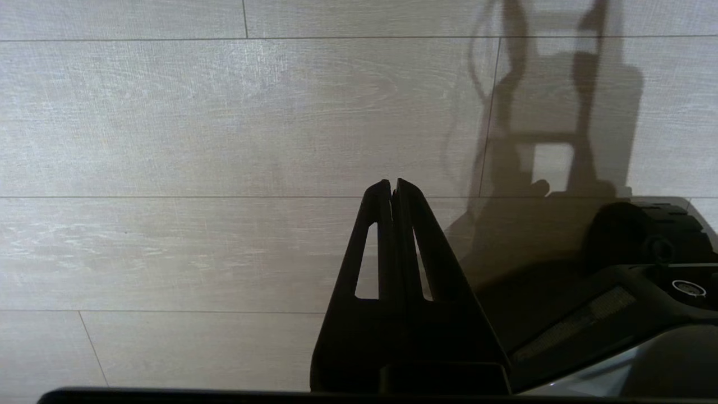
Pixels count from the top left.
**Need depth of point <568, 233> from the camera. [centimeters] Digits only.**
51.0

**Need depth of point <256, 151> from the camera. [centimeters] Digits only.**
47.0

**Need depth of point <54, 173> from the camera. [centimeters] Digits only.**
49.2

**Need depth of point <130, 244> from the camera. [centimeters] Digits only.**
53.3

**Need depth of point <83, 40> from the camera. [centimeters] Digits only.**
42.1

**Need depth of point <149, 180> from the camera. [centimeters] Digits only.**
49.0

